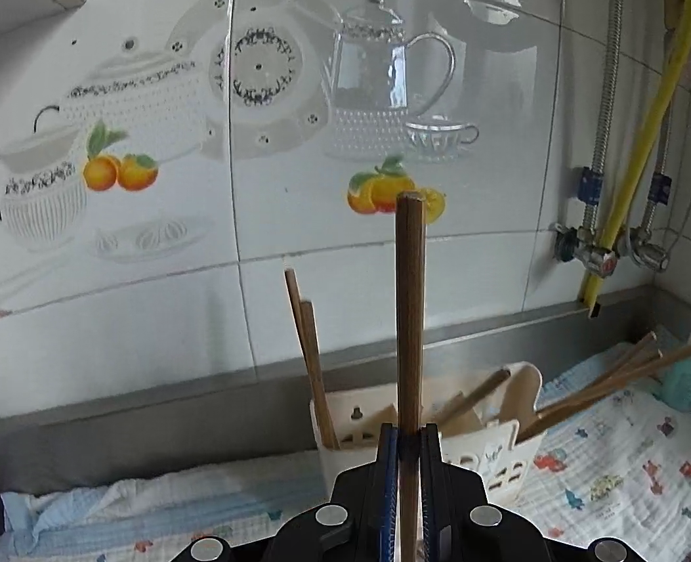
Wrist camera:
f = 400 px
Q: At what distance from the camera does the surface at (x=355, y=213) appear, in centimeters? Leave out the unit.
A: 36.1
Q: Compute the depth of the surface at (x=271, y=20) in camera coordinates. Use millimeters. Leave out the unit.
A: 271
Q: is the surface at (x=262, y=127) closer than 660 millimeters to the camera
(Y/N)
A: Y
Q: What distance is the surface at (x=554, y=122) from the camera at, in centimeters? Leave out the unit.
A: 38.2
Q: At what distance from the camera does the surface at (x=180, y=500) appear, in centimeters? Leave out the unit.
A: 33.9
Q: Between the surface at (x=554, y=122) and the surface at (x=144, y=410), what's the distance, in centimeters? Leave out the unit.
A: 51.4
